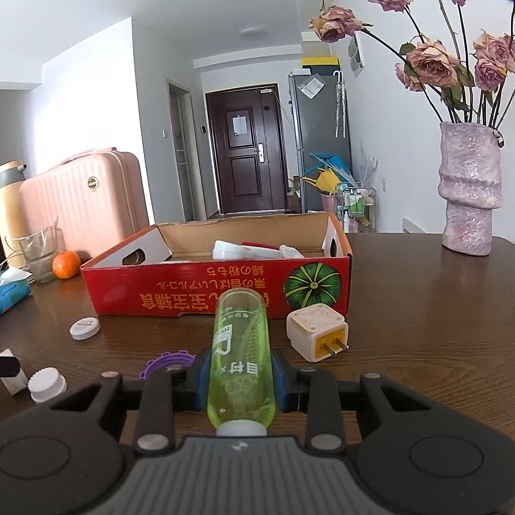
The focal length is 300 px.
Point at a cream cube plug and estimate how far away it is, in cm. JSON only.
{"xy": [315, 329], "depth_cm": 23.5}
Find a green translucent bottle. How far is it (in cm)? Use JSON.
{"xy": [241, 399], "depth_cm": 10.6}
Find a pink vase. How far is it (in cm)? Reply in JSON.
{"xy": [470, 186], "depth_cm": 36.9}
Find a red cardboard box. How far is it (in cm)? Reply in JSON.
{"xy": [128, 279], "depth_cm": 32.9}
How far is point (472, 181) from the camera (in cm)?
35.9
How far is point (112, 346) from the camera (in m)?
0.302
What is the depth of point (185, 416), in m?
0.198
